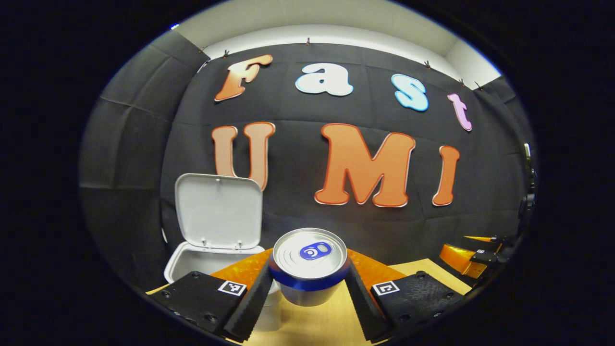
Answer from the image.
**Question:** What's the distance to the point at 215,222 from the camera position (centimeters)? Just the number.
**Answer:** 30

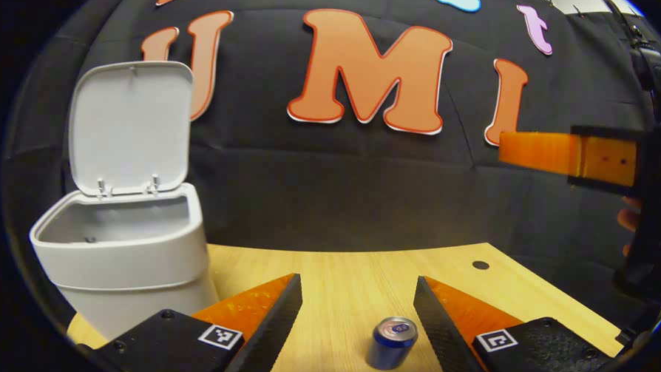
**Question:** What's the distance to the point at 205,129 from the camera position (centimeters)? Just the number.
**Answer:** 25

